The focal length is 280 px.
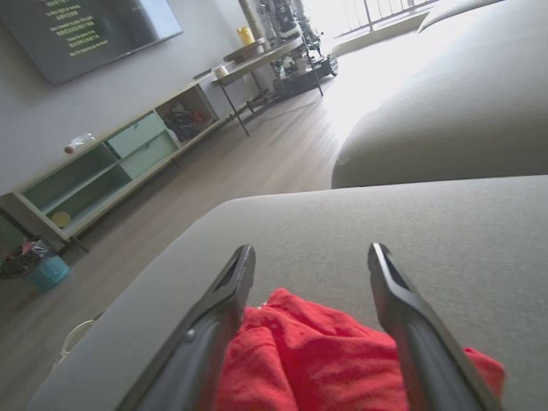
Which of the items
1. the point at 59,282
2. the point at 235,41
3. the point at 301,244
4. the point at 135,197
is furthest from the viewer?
the point at 235,41

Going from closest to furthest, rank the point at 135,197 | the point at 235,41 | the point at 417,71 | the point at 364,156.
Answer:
the point at 364,156 → the point at 417,71 → the point at 135,197 → the point at 235,41

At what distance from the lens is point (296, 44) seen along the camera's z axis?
2.423 metres

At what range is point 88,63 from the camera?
2228 millimetres

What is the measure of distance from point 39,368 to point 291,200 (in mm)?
1340

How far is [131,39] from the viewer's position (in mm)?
2458

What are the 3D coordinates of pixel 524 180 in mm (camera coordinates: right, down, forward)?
(249, -26, 252)

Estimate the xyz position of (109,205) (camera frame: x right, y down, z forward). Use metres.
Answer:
(-1.105, 0.003, 2.025)

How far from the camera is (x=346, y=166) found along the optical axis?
59.4cm

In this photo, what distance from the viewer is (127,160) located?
6.825 ft

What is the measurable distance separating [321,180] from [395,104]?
2.339ft

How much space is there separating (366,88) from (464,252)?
2137mm

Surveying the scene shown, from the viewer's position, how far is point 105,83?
2.346 m

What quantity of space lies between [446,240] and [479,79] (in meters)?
0.453

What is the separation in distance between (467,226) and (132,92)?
2.766 meters

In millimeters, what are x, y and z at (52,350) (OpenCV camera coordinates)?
(-913, 598, 1187)

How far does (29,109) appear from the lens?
78.79 inches

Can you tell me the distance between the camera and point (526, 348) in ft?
0.471

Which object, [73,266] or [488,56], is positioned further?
[73,266]

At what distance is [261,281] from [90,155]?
223.0cm

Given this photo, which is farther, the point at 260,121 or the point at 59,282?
the point at 260,121

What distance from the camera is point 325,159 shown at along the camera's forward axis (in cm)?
145.8

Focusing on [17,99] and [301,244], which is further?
[17,99]
